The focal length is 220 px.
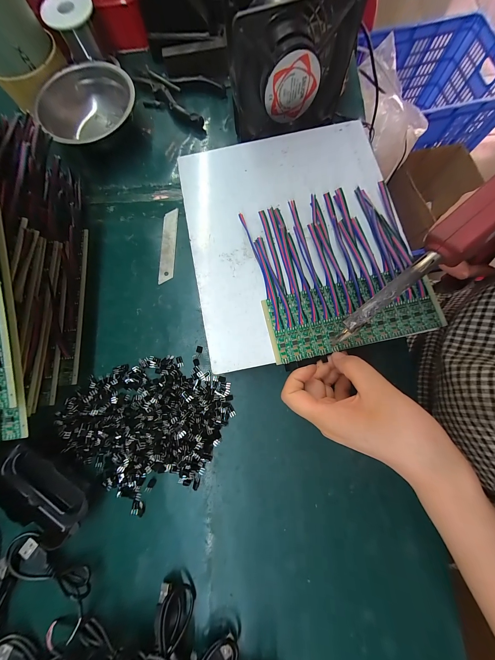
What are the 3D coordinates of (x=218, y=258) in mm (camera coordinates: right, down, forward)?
(-30, -76, 234)

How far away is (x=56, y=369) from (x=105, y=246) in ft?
0.519

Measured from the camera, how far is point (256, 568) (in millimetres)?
205

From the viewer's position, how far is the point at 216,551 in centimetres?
20.9

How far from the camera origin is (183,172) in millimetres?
255

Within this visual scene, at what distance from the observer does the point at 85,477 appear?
0.224 m

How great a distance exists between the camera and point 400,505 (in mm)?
205

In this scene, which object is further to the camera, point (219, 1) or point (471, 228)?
point (219, 1)

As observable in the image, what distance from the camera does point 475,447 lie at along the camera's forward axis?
165 millimetres

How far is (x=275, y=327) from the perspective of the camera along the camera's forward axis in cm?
21.7

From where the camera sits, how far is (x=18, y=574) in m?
0.200

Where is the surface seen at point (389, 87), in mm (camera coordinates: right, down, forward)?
(335, -572, 519)

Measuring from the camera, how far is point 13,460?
0.735 feet

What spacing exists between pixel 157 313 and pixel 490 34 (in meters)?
1.587

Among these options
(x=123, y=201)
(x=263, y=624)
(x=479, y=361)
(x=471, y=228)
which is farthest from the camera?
(x=123, y=201)

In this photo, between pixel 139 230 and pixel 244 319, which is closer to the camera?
pixel 244 319

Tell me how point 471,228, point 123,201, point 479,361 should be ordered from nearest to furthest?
1. point 471,228
2. point 479,361
3. point 123,201

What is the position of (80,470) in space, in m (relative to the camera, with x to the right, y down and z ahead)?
(-0.171, 0.144, 0.226)

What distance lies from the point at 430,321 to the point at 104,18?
559mm

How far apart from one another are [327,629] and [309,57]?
21.19 inches

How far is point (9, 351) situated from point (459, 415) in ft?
1.184

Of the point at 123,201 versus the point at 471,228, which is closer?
the point at 471,228

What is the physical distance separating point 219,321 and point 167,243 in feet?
0.444
